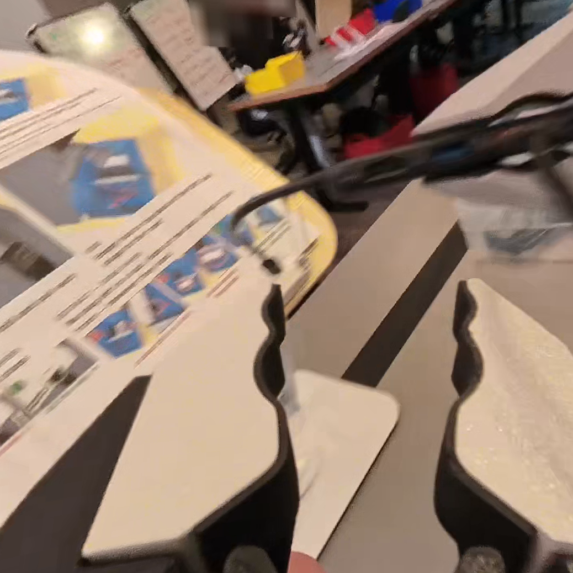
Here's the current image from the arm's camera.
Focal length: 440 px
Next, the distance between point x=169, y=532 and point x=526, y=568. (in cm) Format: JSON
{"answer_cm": 5.1}

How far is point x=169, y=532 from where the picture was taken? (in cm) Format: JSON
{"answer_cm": 6.4}

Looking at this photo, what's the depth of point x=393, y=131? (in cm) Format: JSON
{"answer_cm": 273.9}

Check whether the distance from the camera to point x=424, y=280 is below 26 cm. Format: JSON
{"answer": false}

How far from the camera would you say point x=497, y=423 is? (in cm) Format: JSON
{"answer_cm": 7.1}

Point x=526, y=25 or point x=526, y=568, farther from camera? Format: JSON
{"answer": "point x=526, y=25"}

